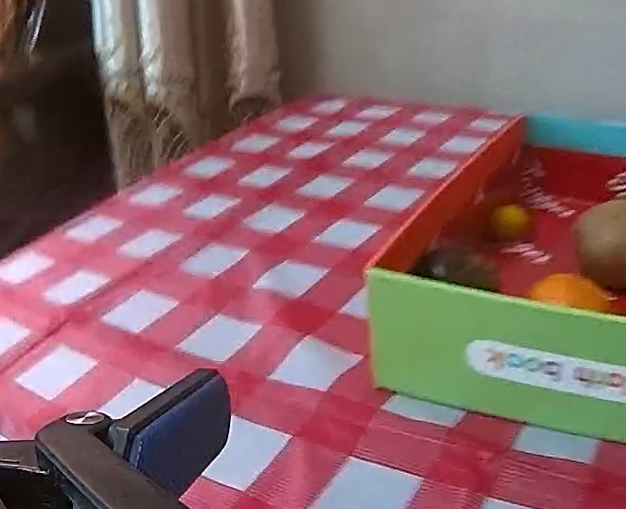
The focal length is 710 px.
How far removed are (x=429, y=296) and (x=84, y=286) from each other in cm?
22.8

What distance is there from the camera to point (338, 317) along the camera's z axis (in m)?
0.351

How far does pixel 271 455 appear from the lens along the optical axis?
0.267 meters

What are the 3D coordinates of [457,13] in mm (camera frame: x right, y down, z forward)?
(144, -248, 688)

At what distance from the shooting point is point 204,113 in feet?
2.523

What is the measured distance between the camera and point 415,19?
716mm

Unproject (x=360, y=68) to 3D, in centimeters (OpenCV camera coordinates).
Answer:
(5.0, -20.7, 77.3)

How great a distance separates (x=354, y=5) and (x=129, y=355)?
539mm

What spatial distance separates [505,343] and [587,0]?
0.494m

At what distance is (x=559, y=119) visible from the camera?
0.435 m

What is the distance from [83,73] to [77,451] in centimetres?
78.7

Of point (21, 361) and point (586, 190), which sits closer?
point (21, 361)

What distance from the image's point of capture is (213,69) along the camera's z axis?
0.767 metres

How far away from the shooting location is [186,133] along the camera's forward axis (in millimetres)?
747

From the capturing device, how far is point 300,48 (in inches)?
31.68

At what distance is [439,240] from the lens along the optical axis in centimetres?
34.0

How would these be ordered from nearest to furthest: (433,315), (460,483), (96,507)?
(96,507) < (460,483) < (433,315)

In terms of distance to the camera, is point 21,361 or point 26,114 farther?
point 26,114

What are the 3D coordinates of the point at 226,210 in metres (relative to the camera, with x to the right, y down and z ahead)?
(-0.060, -0.029, 0.486)

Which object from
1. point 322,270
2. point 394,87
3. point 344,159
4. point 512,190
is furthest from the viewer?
point 394,87

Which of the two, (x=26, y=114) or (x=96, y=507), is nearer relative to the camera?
(x=96, y=507)

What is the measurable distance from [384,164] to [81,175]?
0.452 meters

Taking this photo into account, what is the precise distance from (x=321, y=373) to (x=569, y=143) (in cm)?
24.3
